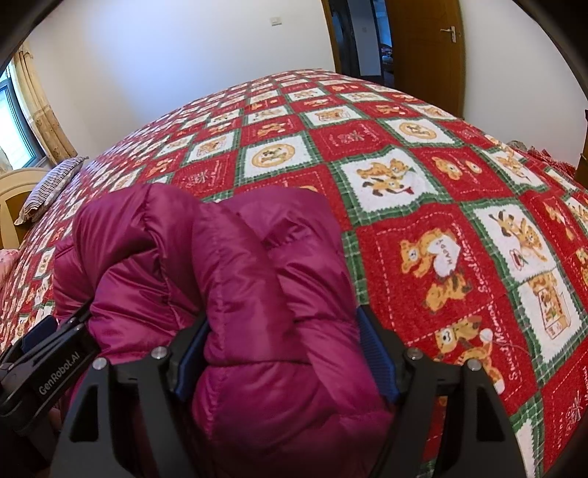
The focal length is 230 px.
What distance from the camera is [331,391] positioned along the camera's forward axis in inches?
2.57

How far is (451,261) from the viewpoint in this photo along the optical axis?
113mm

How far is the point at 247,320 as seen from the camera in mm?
71

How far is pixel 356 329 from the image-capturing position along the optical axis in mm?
91

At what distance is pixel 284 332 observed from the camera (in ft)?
0.233

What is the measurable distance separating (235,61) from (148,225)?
2.047 metres

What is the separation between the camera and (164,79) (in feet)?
4.235

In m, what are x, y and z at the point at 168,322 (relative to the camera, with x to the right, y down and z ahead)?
(-0.059, 0.036, 0.097)

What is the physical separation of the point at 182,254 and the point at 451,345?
143 mm

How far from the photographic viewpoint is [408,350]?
68 millimetres

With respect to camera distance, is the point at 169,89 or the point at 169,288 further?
the point at 169,89

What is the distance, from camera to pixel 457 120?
0.249 metres

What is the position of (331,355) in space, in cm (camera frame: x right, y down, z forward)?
(1.6, 3.8, 7.5)

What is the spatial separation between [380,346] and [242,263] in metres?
0.061

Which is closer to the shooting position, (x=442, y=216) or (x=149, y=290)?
(x=149, y=290)

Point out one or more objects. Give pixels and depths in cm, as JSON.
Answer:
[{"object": "jacket", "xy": [235, 279], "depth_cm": 7.9}]

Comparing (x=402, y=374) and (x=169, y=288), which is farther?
(x=169, y=288)

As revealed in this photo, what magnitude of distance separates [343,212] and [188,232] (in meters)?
0.108
